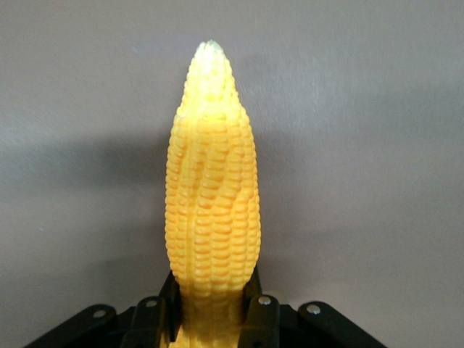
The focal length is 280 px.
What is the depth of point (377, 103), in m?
0.153
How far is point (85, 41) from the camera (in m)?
0.142
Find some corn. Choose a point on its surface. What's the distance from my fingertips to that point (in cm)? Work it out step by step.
Where the fingertips would meet: pixel (215, 277), depth ≈ 16.4 cm
Corn: pixel (213, 226), depth ≈ 12.2 cm
Ahead = object depth - fingertip depth = 12.2 - 16.4 = -4.2 cm
Right of the fingertips ≈ 0.2 cm
Down from the fingertips ≈ -3.7 cm
Distance = sqrt(ahead^2 + right^2 + down^2) = sqrt((-4.2)^2 + 0.2^2 + (-3.7)^2) = 5.6 cm
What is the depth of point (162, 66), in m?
0.146
